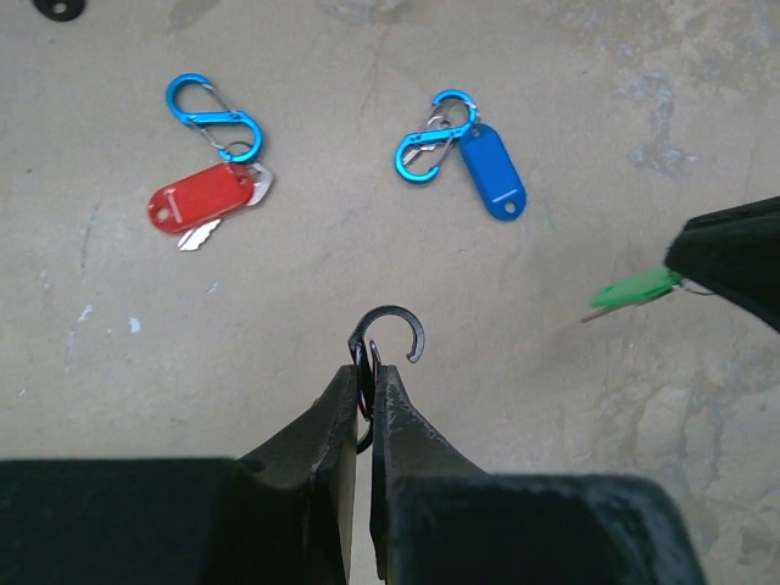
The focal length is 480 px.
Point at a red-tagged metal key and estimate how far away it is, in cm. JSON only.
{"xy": [201, 198], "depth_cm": 21.3}
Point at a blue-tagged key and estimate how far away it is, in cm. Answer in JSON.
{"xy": [483, 151], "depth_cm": 22.7}
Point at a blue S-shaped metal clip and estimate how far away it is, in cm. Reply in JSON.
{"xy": [196, 121], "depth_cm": 21.6}
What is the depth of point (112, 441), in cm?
20.5
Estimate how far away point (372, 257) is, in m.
0.224
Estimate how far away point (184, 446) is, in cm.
20.8
